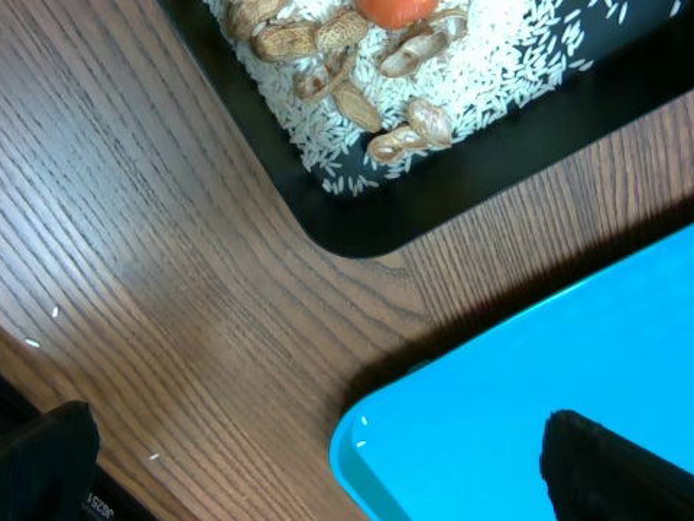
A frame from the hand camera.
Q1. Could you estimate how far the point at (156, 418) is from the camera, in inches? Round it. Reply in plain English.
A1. The point at (156, 418) is at a depth of 10 in.

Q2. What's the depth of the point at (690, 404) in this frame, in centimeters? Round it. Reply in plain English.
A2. The distance between the lens and the point at (690, 404) is 29 cm.

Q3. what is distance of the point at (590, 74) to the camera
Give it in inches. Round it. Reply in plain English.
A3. In this image, the depth of the point at (590, 74) is roughly 7 in.

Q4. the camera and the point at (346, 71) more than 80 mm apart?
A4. yes

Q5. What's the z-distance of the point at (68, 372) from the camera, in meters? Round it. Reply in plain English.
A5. In this image, the depth of the point at (68, 372) is roughly 0.23 m.

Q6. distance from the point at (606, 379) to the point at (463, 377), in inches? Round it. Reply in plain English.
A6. Measured in 3D, the distance from the point at (606, 379) to the point at (463, 377) is 3 in.

